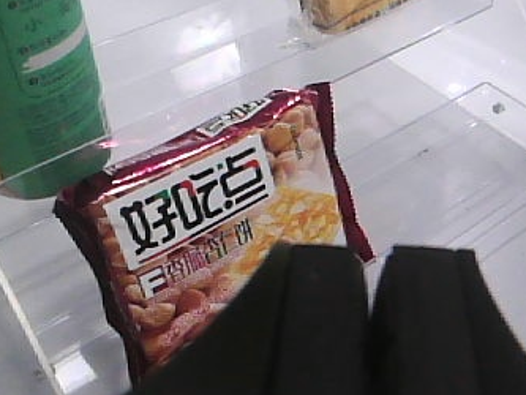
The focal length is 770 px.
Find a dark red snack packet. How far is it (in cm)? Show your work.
Pixel: (174, 225)
Endpoints: (99, 285), (340, 172)
Apparent size = √((340 − 99)² + (285 − 172)²) = 266 px
Actual size ≈ 13.5 cm
Distance from the camera = focal length × actual size ÷ apparent size = 770 × 13.5 ÷ 266 = 39.1 cm
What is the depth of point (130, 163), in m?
0.356
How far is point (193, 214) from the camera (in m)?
0.362
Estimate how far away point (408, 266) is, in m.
0.108
